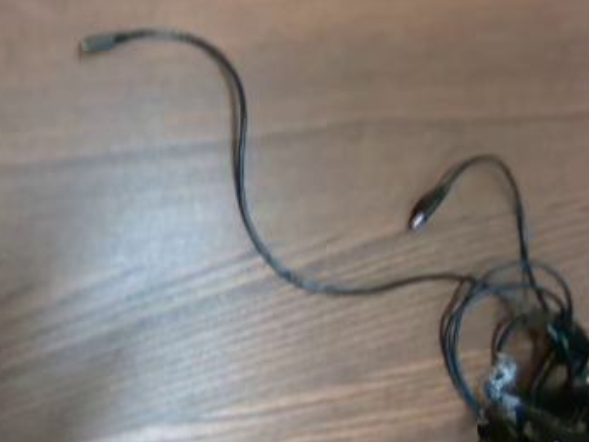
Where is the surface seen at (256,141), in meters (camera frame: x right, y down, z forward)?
(-0.034, -0.068, 0.470)

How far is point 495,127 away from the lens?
0.566 m

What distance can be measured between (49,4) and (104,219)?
0.183 meters

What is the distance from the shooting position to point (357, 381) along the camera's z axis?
18.41 inches

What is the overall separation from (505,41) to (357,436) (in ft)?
1.361

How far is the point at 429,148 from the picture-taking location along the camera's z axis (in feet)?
1.750

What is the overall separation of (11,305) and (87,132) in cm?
14.4

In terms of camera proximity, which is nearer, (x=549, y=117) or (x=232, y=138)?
(x=232, y=138)

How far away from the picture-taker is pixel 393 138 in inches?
20.52

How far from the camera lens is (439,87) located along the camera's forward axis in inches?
21.65

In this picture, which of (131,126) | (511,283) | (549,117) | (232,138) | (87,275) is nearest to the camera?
(87,275)

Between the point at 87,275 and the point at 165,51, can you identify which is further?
the point at 165,51

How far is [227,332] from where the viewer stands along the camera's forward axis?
1.420 ft

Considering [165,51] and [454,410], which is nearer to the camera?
[165,51]

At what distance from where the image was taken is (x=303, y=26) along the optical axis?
50.6 cm

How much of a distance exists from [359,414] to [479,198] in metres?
0.231

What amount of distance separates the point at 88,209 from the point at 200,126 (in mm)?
115

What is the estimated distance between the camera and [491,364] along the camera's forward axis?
518 millimetres

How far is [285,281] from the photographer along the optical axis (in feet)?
1.503

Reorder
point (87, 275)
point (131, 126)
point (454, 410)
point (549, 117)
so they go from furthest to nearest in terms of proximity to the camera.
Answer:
1. point (549, 117)
2. point (454, 410)
3. point (131, 126)
4. point (87, 275)

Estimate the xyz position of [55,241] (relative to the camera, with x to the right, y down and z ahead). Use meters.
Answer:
(-0.181, 0.015, 0.395)

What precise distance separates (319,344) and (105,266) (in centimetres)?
18.5

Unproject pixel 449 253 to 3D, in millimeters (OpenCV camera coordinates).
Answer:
(138, 29, 522)
